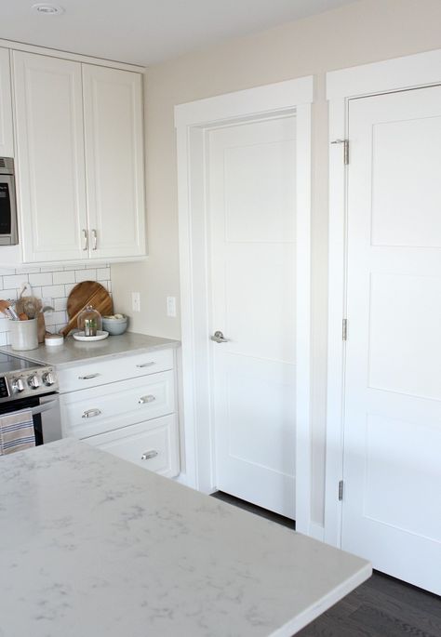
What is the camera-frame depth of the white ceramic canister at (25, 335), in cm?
342.6
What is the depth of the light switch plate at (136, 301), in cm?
383.8
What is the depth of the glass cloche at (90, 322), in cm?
375.6
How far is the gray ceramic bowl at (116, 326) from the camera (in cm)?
380.1
